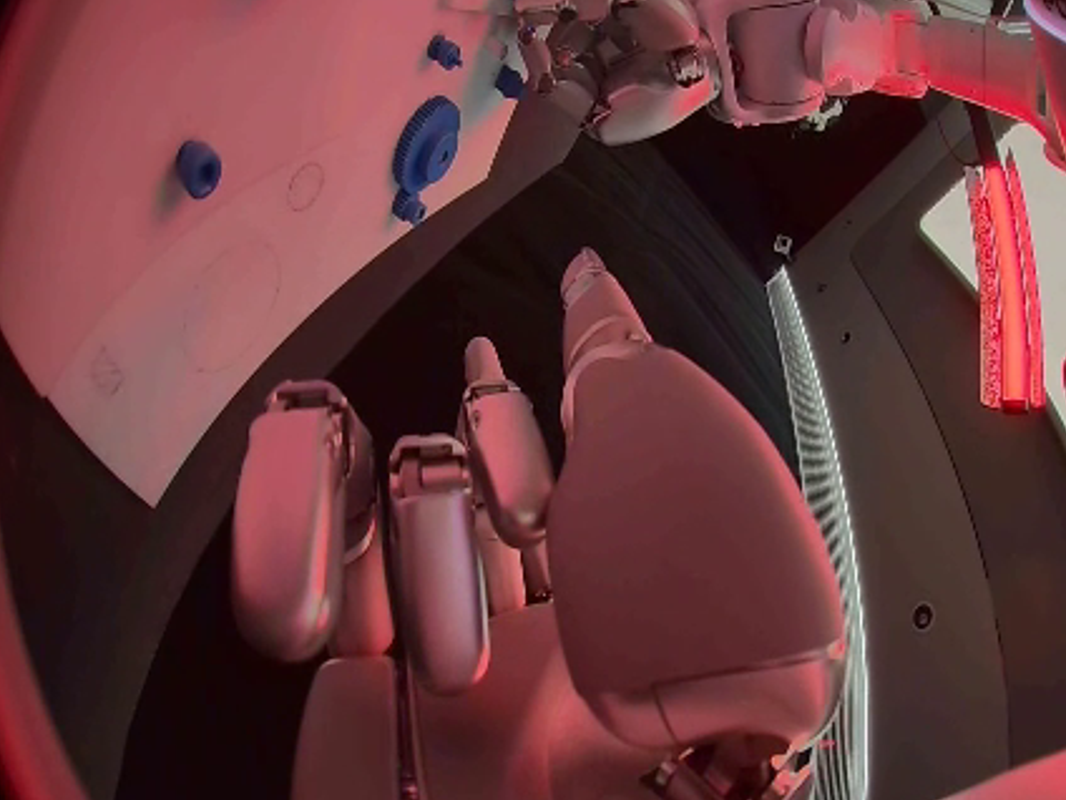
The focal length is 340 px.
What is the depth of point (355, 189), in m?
0.170
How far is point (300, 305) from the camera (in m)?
0.178
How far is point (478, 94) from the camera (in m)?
0.232
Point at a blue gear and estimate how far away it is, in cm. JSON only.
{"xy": [426, 149], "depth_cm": 19.4}
